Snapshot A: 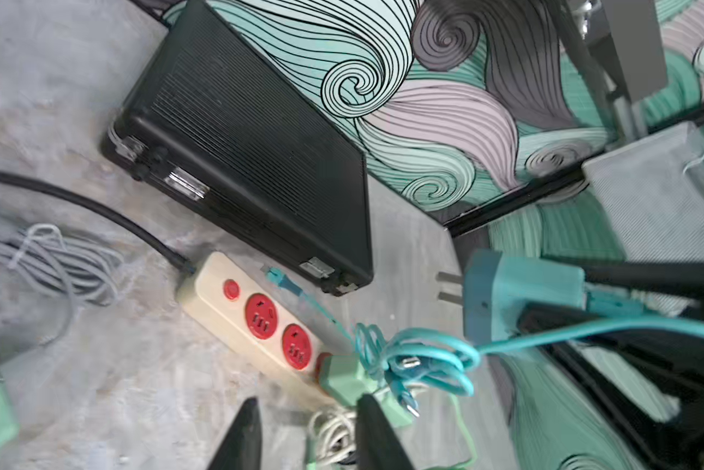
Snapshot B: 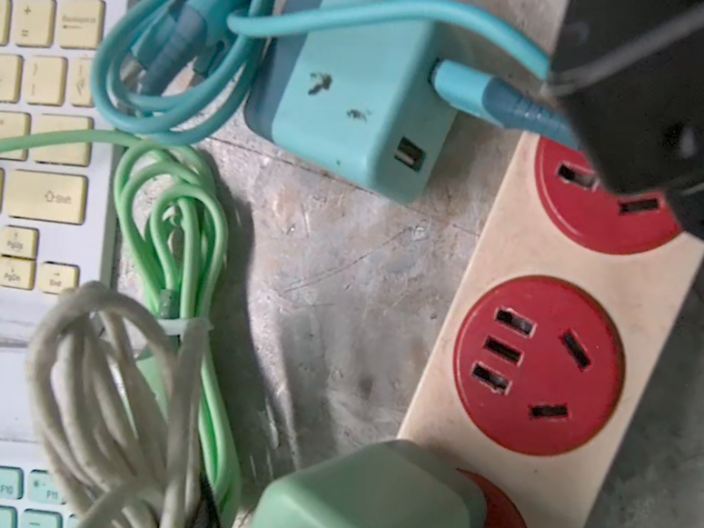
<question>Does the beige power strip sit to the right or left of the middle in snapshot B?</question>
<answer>right</answer>
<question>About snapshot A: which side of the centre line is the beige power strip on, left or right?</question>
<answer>left</answer>
